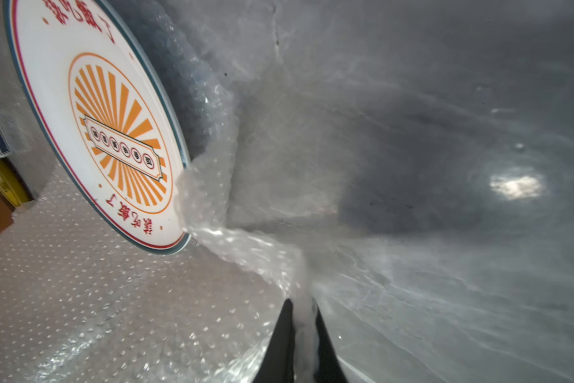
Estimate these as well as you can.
From the tips of the fingers, how far is it to the plate @ [100, 105], in cm? Roughly is fine. Leave out the unit. Answer: 20
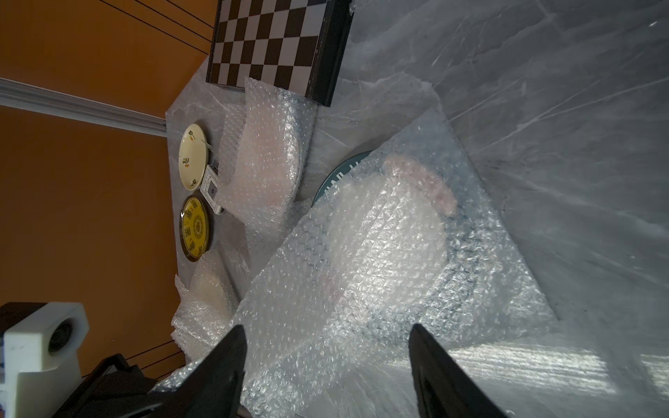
From the tips of the fingers, how far is it to the bubble wrap @ [268, 147], in cm? Roughly is fine. Leave out the unit. Answer: 30
